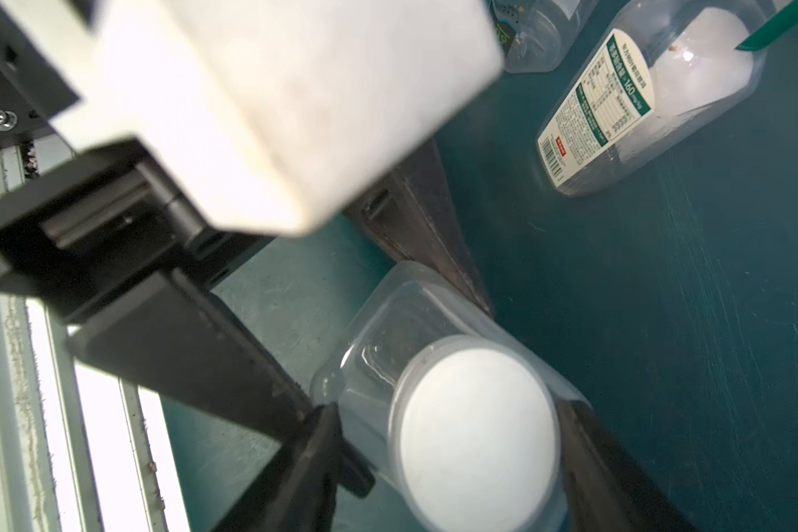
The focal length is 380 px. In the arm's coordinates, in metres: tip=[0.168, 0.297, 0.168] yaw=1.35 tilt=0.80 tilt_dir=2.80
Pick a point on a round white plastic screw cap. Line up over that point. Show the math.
Round white plastic screw cap: at (475, 446)
Going straight down, the gripper lands at: (443, 428)
Error right in the image ≈ 0.007 m
Error up in the image ≈ -0.003 m
Image right, in the arm's axes = (cos(yaw), sin(yaw)) = (cos(1.35), sin(1.35)) = (0.219, 0.976)
Image up, in the arm's axes = (-sin(yaw), cos(yaw)) = (-0.976, 0.219)
Move = error right * image right + error up * image up = 0.007 * (0.219, 0.976) + (-0.003) * (-0.976, 0.219) = (0.004, 0.006) m
Goal = tip + move = (0.168, 0.297) + (0.004, 0.006) = (0.172, 0.303) m
Distance to move = sqrt(0.004^2 + 0.006^2) = 0.007 m
Lined up already (within 0.02 m)? 0.007 < 0.02, so yes
